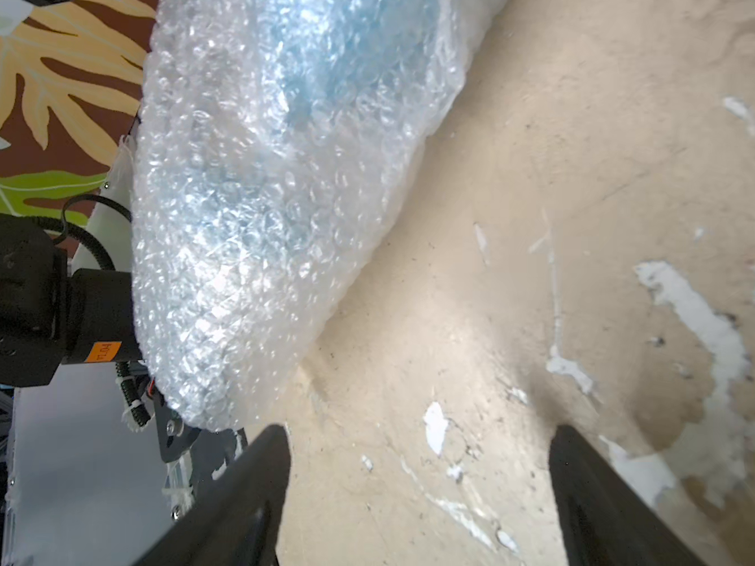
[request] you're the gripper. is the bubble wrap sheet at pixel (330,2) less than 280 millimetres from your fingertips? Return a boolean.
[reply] True
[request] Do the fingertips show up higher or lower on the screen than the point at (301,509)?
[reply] Higher
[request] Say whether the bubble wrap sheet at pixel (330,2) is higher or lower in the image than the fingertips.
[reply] Higher
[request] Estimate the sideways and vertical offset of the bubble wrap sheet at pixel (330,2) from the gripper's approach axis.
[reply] Left: 29 millimetres; up: 95 millimetres
